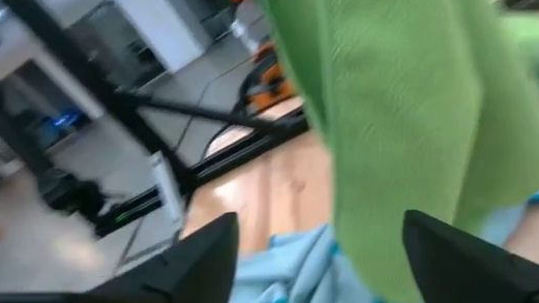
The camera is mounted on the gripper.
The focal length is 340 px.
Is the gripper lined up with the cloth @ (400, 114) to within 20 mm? No
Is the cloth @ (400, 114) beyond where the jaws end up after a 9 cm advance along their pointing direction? No
